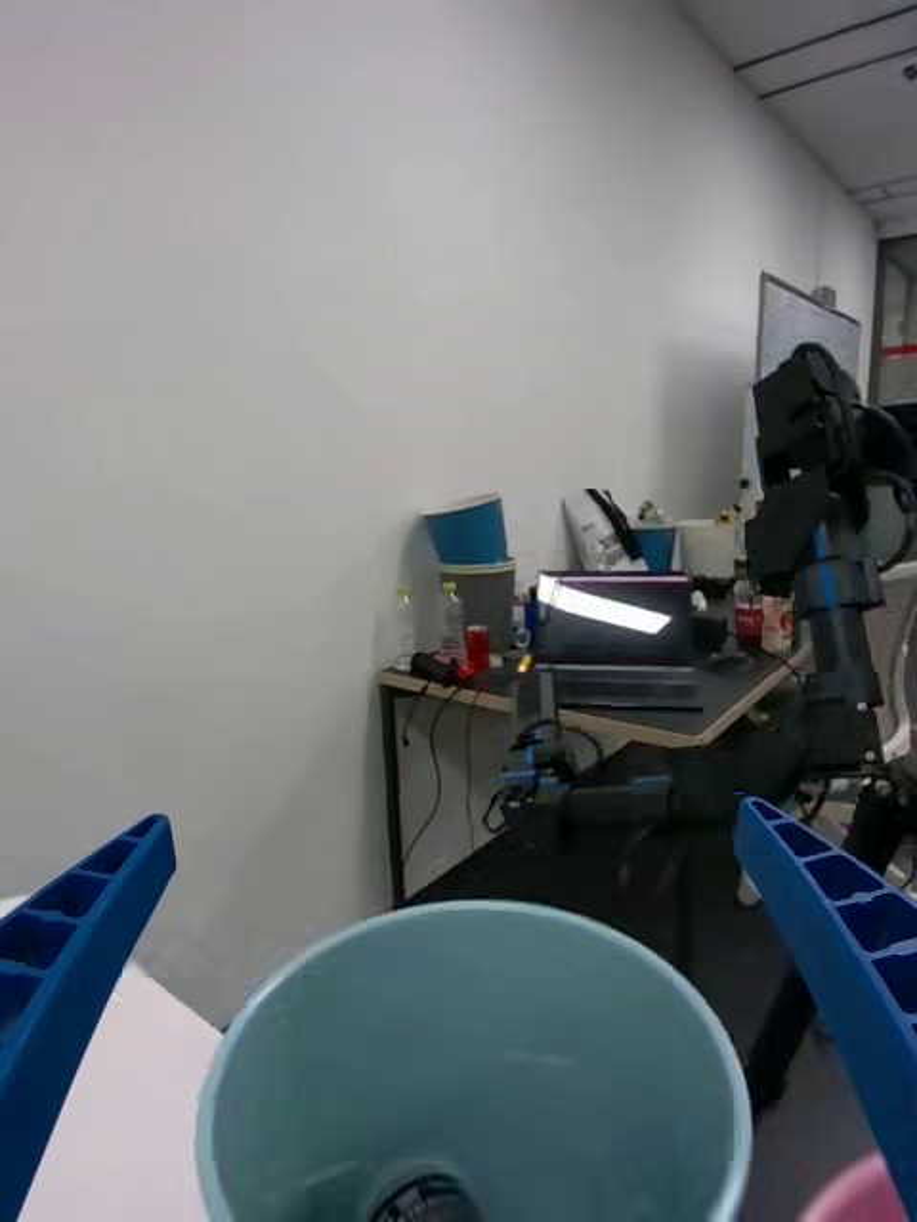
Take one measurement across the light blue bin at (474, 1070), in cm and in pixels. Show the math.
Physical size ≈ 16.2 cm
Edges: (214, 1061), (738, 1061)
Apparent size = 738 - 214 = 524 px
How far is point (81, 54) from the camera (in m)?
1.166
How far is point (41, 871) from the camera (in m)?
1.252
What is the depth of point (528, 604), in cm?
200.6
